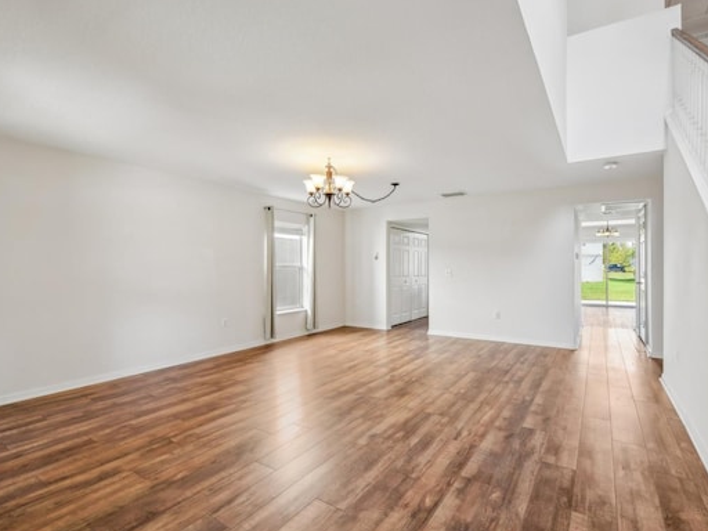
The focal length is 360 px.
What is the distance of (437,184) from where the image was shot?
5.18 meters

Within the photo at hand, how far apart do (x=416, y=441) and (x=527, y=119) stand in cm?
269

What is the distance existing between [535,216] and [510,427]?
12.3 feet

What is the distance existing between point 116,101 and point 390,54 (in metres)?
2.06

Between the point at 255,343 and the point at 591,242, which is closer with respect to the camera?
the point at 255,343

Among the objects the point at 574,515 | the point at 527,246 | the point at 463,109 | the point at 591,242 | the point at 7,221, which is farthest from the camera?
the point at 591,242

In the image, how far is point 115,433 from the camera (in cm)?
279

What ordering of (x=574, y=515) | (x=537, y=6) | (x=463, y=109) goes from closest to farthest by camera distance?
(x=574, y=515) < (x=537, y=6) < (x=463, y=109)

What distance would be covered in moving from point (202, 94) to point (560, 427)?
11.7 feet

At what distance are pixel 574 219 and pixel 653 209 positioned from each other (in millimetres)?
929

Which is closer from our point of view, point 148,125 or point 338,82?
point 338,82

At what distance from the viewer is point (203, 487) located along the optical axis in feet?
6.67

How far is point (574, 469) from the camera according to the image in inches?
79.6

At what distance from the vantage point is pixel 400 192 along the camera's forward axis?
579 centimetres

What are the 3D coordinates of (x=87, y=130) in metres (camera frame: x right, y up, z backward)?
(-2.31, 1.18, -3.32)

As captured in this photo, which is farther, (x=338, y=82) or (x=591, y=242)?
(x=591, y=242)

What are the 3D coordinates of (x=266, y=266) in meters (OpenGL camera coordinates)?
(-1.37, -0.02, -5.77)

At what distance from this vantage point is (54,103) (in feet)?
9.14

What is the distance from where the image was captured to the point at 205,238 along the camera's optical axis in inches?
200

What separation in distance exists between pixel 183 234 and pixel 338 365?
2.65 m

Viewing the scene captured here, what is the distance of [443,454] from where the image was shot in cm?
225

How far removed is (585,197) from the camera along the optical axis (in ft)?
16.2

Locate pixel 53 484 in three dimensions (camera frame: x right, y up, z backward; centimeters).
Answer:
(-172, -126, -216)
